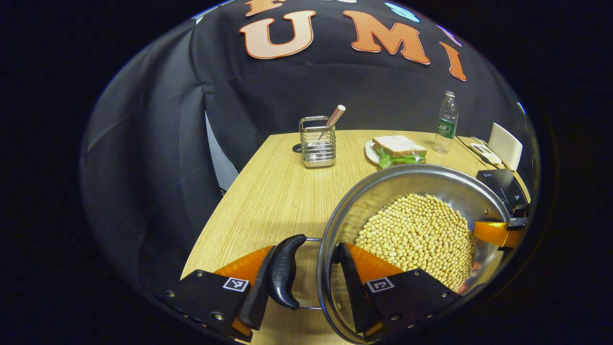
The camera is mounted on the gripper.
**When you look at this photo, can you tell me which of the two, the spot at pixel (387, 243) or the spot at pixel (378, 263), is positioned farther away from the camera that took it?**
The spot at pixel (387, 243)

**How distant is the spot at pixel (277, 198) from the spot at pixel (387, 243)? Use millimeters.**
~195 mm

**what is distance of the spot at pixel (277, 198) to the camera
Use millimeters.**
~263 mm

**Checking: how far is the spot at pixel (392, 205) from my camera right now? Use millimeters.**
~195 mm

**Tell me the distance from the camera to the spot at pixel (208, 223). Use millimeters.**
~218 mm

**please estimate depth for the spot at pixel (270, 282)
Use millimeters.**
~76 mm

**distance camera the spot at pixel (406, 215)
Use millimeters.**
~176 mm

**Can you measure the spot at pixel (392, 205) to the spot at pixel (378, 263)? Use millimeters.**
~131 mm

